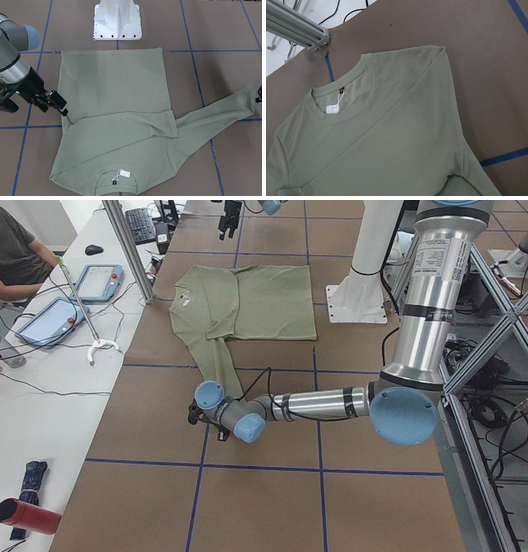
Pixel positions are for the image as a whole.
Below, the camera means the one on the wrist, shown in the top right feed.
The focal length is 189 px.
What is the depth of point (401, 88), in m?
0.387
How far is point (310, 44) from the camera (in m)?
0.466
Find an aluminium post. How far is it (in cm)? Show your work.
Location: (299, 28)
Endpoints: (287, 39), (302, 14)
Apparent size = √((302 − 287)² + (39 − 14)²) = 29 px
True size ≈ 6.7 cm
Depth = focal length × true size ÷ apparent size = 189 × 6.7 ÷ 29 = 43.7 cm
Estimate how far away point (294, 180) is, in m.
0.475
